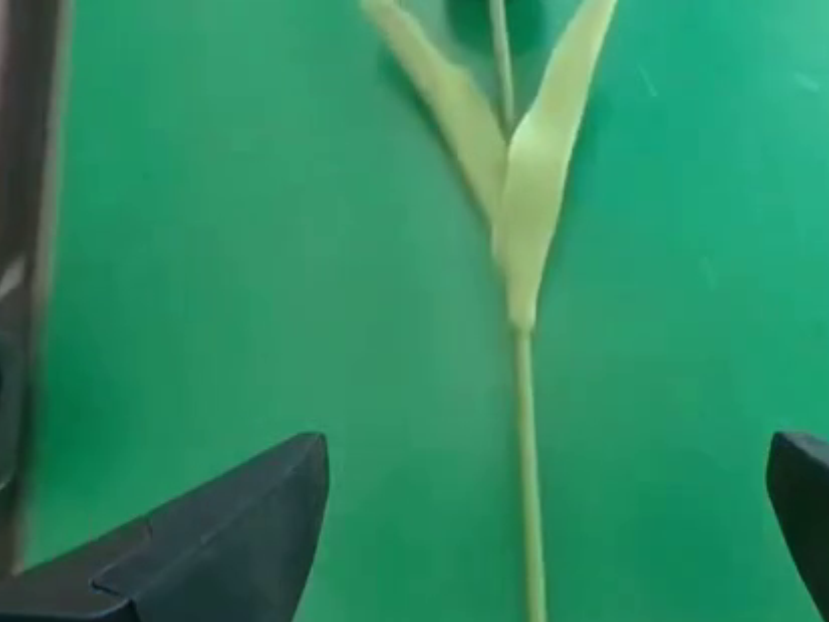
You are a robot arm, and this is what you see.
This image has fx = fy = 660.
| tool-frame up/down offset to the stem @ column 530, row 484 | 4 centimeters down |
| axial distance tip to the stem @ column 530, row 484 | 6 centimeters |
